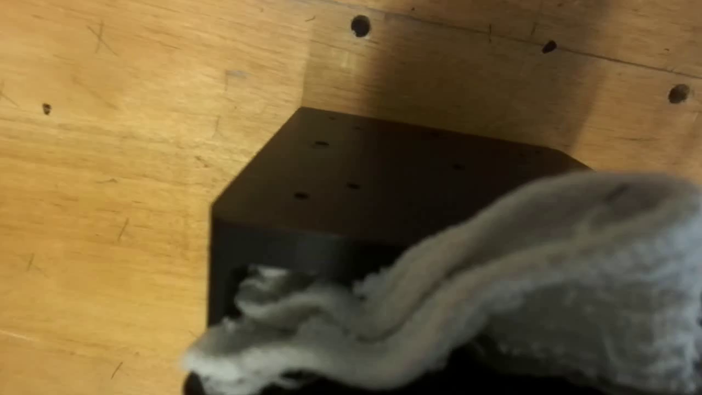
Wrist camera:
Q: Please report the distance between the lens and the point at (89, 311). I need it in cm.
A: Approx. 25.9 cm.
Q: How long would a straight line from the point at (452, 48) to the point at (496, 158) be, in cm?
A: Approx. 6.0 cm.
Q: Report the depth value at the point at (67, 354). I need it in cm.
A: Approx. 27.3 cm.
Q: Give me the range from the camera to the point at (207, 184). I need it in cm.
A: Approx. 22.4 cm.
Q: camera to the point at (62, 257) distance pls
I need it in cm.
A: Approx. 24.5 cm.
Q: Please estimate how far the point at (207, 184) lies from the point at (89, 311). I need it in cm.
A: Approx. 12.5 cm.
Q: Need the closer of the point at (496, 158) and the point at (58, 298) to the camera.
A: The point at (496, 158).
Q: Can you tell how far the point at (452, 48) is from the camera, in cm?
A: Approx. 19.3 cm.
